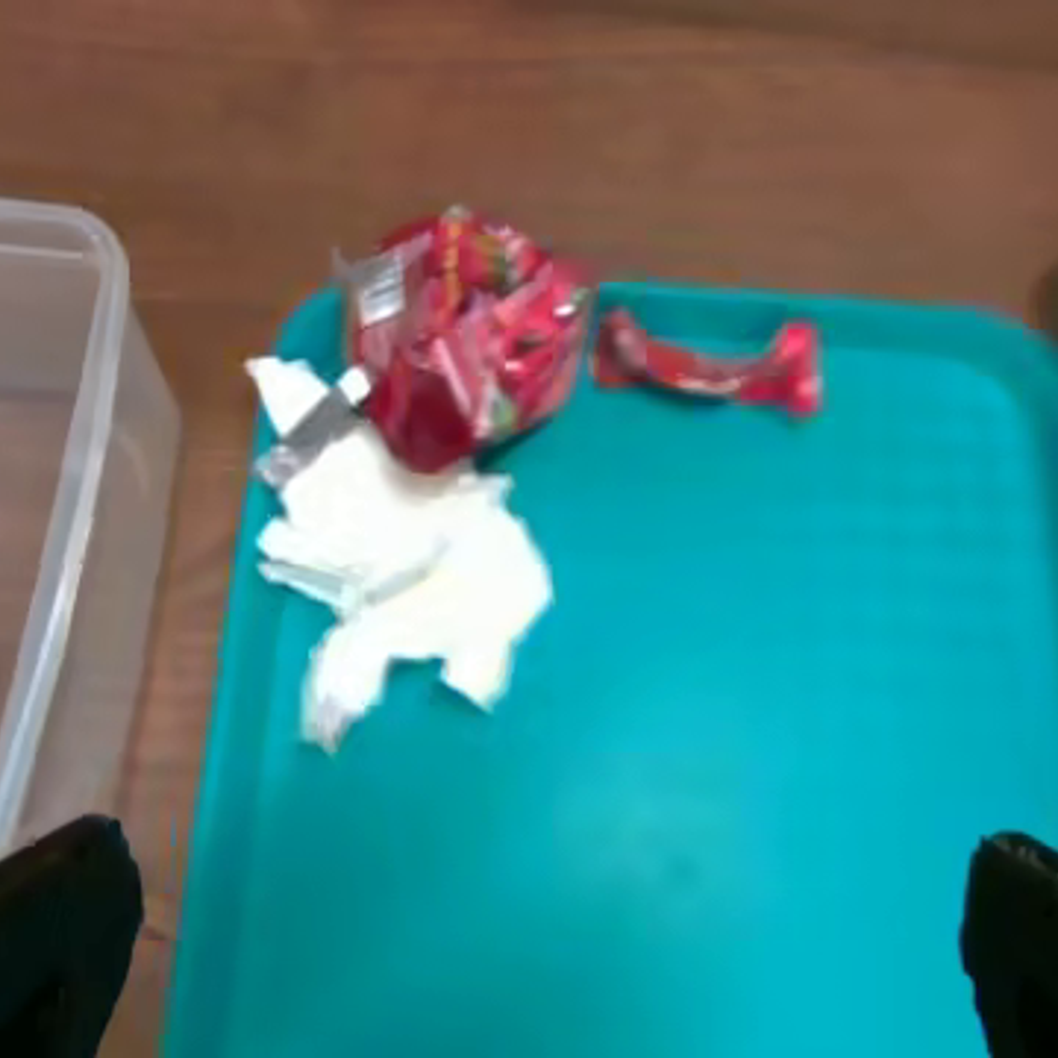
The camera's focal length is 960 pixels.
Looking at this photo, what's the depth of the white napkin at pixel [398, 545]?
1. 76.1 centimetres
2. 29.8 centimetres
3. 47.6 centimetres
2. 29.8 centimetres
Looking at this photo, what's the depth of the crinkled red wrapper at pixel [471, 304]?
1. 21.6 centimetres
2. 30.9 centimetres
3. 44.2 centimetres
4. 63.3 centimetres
2. 30.9 centimetres
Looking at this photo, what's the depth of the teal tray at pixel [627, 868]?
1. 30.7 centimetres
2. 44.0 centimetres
1. 30.7 centimetres
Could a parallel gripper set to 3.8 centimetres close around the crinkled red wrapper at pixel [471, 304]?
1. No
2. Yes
1. No
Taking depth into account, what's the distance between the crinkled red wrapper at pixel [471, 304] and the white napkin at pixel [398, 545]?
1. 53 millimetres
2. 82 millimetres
2. 82 millimetres
